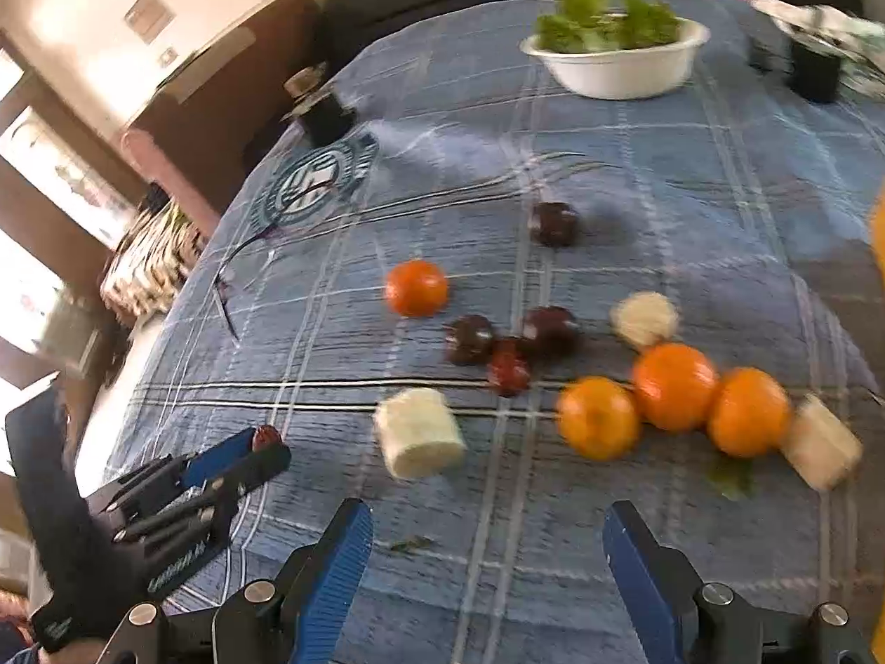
Prompt: Which is the smaller object in reality, the pale cylinder-like chunk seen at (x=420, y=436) or the dark fruit seen at (x=470, y=337)?
Response: The dark fruit

Prompt: Compared to the green leaf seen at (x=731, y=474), does the dark fruit seen at (x=470, y=337) lie to the left or the right in this wrist-camera image?
Response: Left

Prompt: Pretend the robot grabs the green leaf and brings it to the pale cylinder-like chunk. Does the gripper carry it left or right in the frame?
Response: Left

